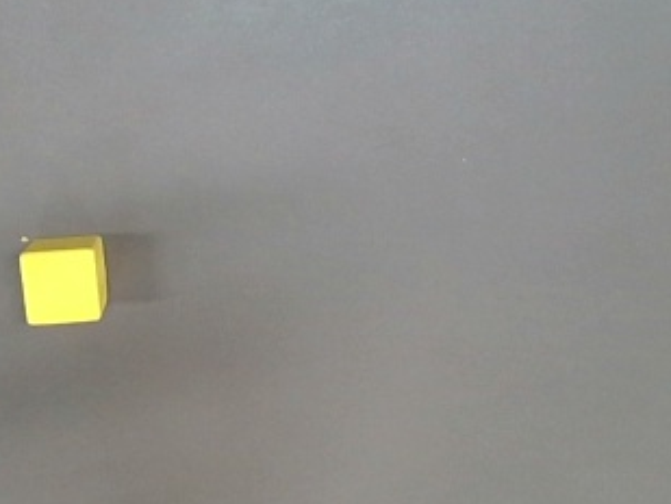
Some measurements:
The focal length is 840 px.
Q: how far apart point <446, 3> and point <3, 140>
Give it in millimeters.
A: 312 mm
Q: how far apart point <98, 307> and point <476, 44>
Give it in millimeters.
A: 305 mm
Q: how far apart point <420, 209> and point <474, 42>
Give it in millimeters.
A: 117 mm
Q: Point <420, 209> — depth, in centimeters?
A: 59.4 cm
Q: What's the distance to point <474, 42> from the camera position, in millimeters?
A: 572 mm
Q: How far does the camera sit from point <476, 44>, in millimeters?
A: 573 mm
